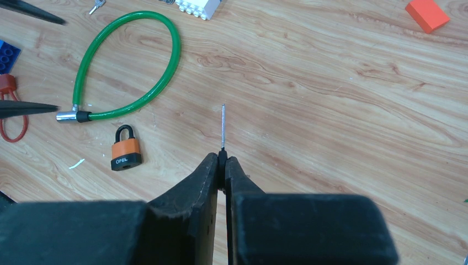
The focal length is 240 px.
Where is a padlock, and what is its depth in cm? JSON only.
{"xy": [126, 160], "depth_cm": 35.9}
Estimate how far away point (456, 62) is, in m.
0.310
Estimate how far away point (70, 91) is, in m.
0.444
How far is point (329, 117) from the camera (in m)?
0.332
